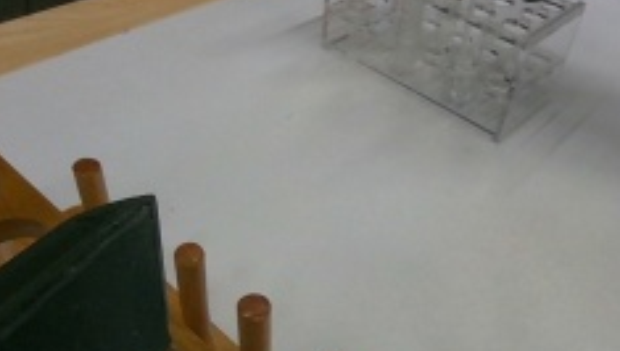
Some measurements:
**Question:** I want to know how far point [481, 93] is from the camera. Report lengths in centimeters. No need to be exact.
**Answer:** 36 centimeters

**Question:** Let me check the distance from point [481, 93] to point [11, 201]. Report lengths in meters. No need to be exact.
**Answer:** 0.27 meters

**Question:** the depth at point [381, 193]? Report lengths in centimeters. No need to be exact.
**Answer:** 32 centimeters

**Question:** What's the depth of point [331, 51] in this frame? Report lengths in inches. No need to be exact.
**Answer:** 17 inches

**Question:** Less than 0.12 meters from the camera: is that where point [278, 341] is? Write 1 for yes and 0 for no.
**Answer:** 0

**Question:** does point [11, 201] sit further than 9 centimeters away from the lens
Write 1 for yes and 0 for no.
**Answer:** 1

